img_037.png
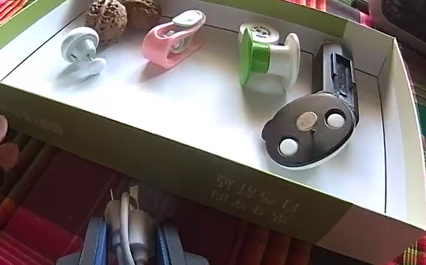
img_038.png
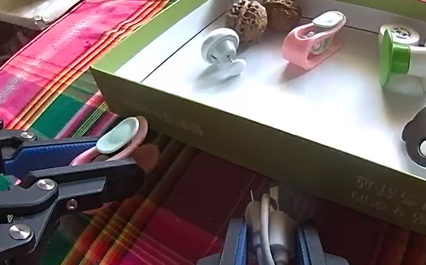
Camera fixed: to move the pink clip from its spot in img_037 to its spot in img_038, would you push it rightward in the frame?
yes
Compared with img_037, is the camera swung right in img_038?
no
